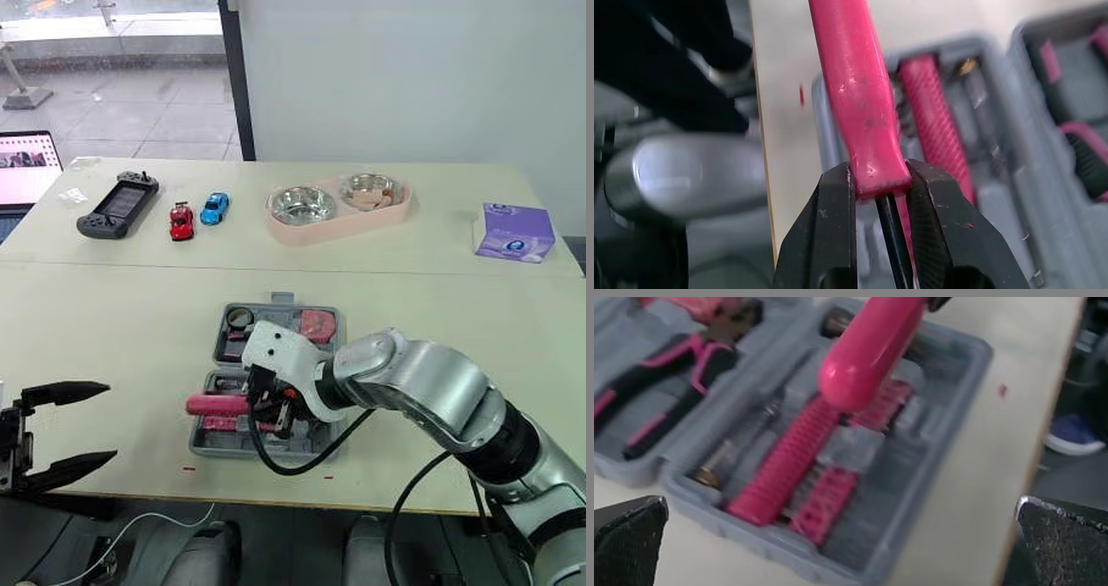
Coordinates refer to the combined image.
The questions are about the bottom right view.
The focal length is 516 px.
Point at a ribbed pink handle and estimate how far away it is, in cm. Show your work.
Location: (792, 455)
Endpoints: (770, 450), (803, 475)
Apparent size = √((803 - 770)² + (475 - 450)²) = 41 px
Real size ≈ 2.1 cm
Depth = focal length · real size / apparent size = 516 · 2.1 / 41 = 26.4 cm
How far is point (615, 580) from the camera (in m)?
0.08
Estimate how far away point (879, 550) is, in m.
0.23
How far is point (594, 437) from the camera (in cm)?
27.5
